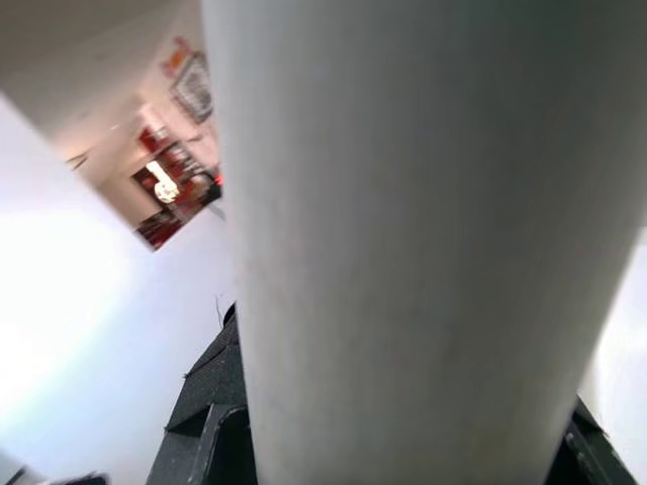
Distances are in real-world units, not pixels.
Distance (point <596, 75>, point <213, 381>) = 6.6 cm.
Distance (point <494, 385>, point <421, 135>) = 3.5 cm.
Distance (point <251, 445>, point <350, 170>) = 4.7 cm.
depth at point <494, 385> = 5.4 cm.
